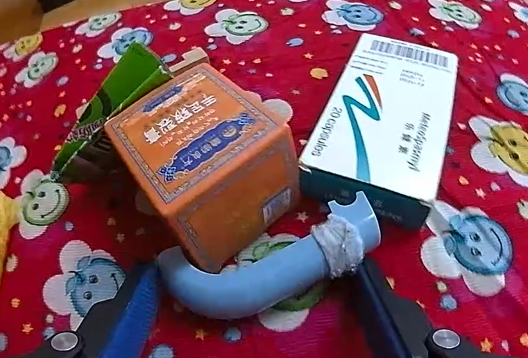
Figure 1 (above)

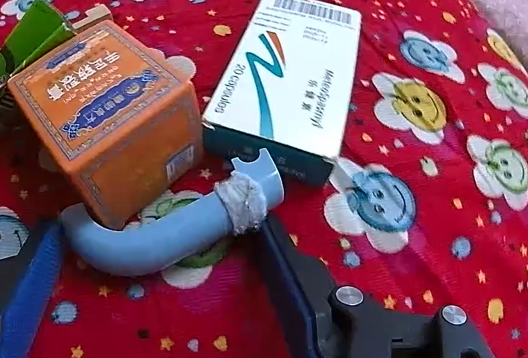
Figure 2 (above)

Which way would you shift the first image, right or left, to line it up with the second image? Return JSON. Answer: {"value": "left"}
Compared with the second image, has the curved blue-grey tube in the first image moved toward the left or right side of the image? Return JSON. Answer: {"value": "right"}
